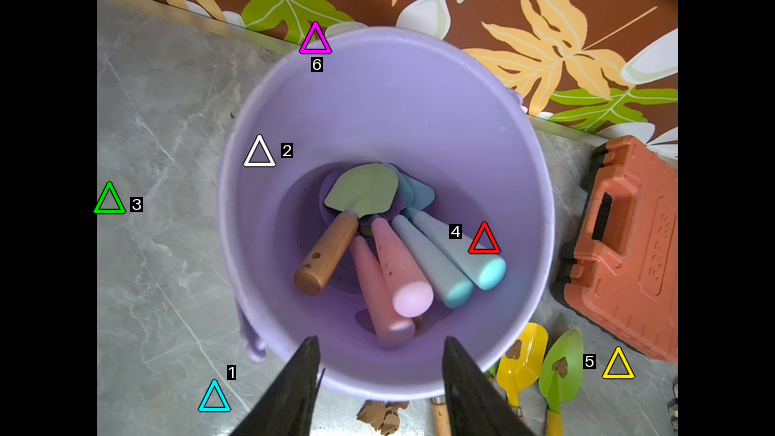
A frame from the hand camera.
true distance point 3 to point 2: 24.7 centimeters.
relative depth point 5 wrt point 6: 6.4 centimeters.
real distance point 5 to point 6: 64.8 centimeters.
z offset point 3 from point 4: 4.0 centimeters.
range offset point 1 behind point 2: 11.3 centimeters.
